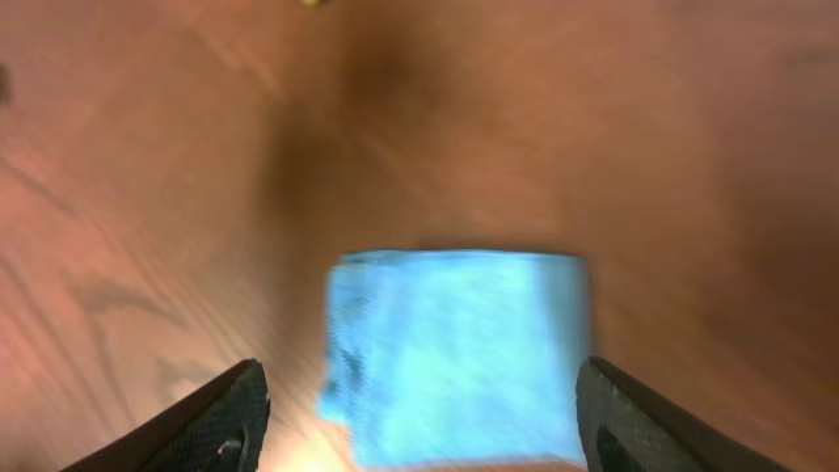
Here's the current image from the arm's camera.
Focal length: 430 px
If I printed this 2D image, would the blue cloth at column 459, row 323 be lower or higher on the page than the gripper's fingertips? In the 2D image, the blue cloth at column 459, row 323 appears higher than the gripper's fingertips.
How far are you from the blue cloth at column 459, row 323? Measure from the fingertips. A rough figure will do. Distance is 16 centimetres.
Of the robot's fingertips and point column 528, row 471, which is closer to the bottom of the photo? Point column 528, row 471 is nearer the bottom of the photo than the robot's fingertips.
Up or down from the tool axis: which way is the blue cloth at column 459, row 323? It's down in the gripper's frame.
